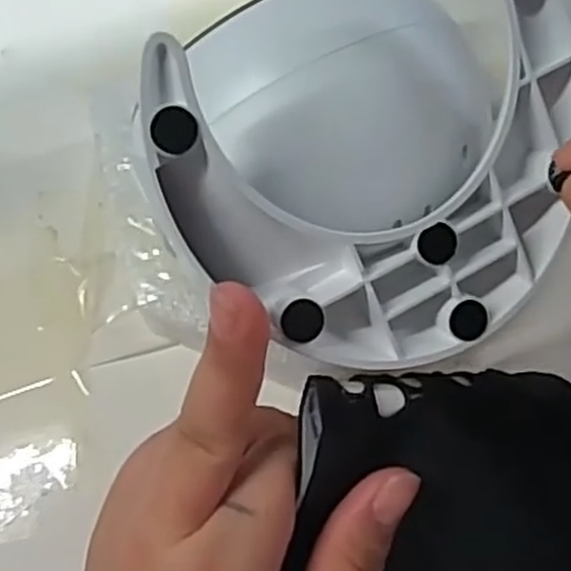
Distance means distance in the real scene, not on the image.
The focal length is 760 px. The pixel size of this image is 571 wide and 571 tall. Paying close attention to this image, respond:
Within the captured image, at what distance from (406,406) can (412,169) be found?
6.4cm

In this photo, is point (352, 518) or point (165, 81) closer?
point (165, 81)

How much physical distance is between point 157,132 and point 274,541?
0.106 meters

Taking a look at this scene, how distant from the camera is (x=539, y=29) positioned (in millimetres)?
195

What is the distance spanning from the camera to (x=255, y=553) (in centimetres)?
19.4

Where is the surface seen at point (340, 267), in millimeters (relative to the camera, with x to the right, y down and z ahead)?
(14, -5, 200)

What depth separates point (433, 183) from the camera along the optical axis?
203 mm

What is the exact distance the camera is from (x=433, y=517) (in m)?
0.245

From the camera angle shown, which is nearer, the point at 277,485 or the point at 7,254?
the point at 277,485

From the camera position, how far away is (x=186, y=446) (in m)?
0.192

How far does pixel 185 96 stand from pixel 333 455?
99mm

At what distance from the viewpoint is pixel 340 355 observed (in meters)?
0.197

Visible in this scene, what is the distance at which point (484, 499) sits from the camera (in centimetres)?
23.9

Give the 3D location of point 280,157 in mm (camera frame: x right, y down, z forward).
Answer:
(-1, -34, 202)

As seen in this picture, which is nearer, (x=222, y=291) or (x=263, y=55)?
(x=222, y=291)

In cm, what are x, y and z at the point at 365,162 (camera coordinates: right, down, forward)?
(2.1, -3.3, 20.1)

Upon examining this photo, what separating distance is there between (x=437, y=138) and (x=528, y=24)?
3.8 centimetres

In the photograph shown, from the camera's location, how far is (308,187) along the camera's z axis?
202 mm

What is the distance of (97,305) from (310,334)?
13.4 cm

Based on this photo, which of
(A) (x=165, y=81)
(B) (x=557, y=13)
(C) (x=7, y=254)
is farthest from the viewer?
(C) (x=7, y=254)

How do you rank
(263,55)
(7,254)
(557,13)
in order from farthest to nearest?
(7,254), (263,55), (557,13)

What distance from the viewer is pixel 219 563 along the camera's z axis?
0.623 ft
